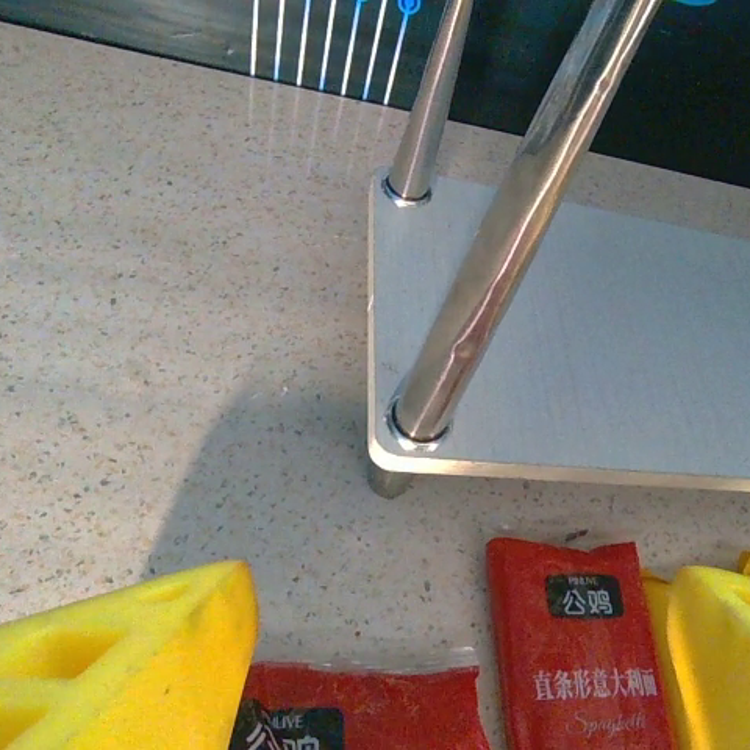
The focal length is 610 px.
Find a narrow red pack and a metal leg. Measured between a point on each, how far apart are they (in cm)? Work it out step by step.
Narrow red pack: pixel (582, 688), depth ≈ 26.9 cm
Metal leg: pixel (602, 50), depth ≈ 13.4 cm
Gap across the image ≈ 21.3 cm
Depth gap = 26.9 - 13.4 = 13.5 cm
Total distance = sqrt(gap across the image^2 + depth gap^2) = sqrt(21.3^2 + 13.5^2) = 25.2 cm
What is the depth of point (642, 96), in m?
0.544
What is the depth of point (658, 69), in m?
0.526
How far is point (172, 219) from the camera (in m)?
0.384
